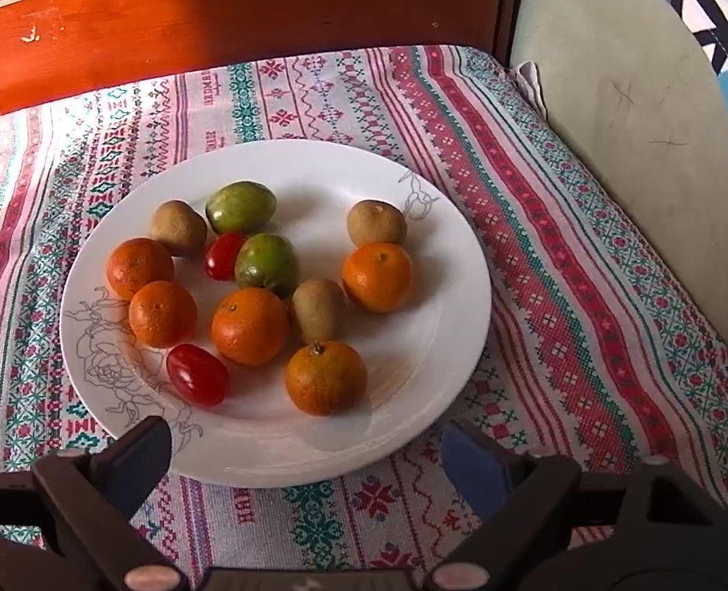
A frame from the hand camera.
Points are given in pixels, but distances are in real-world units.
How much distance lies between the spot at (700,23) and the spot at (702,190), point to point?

About 86 mm

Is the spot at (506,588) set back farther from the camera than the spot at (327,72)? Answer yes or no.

No

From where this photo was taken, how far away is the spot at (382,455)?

About 187 mm

